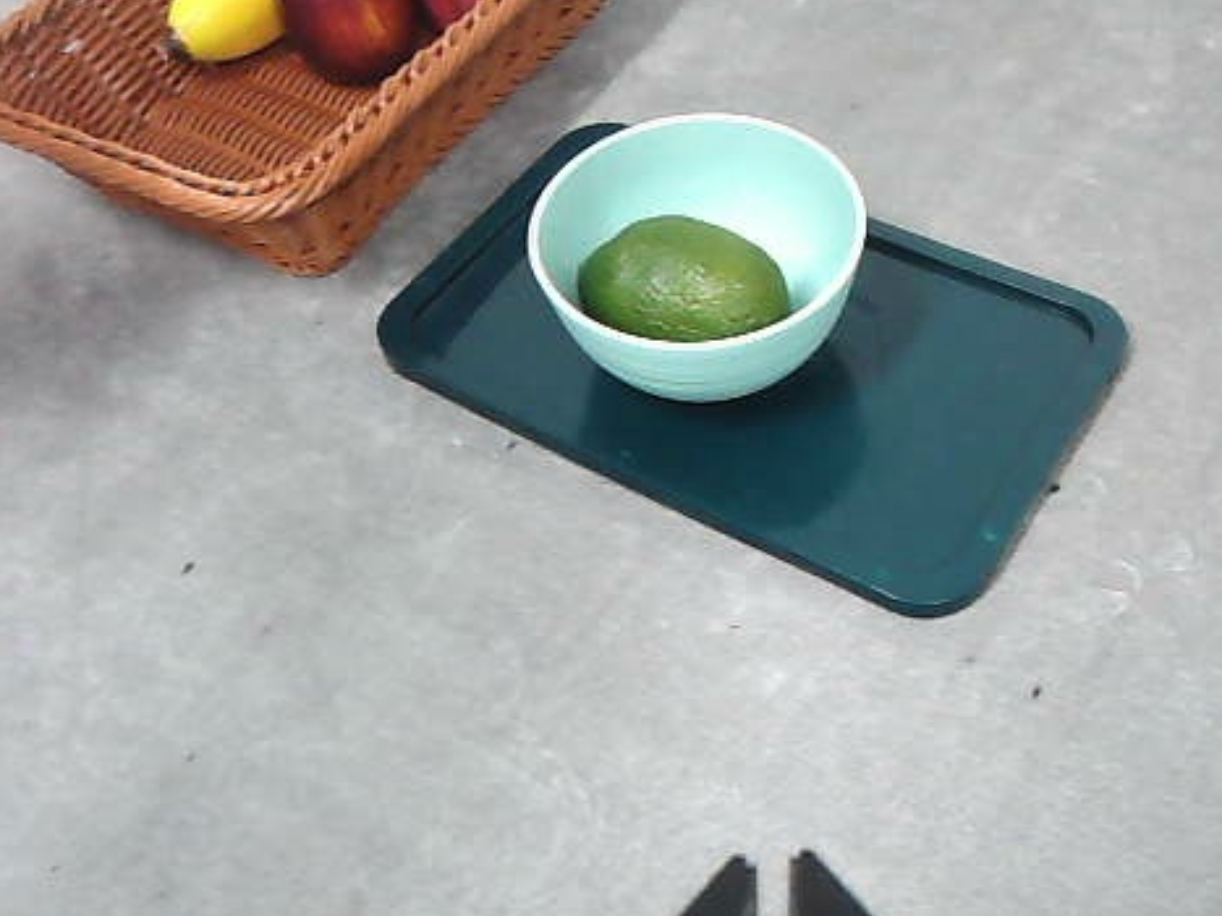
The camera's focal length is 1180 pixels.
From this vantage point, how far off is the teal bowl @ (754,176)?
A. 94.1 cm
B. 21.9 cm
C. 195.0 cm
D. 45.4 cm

D. 45.4 cm

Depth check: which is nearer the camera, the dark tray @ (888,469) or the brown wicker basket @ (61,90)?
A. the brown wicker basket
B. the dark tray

B. the dark tray

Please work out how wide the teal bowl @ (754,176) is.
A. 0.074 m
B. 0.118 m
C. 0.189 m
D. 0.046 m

B. 0.118 m

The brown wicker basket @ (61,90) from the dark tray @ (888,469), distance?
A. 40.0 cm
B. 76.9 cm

A. 40.0 cm

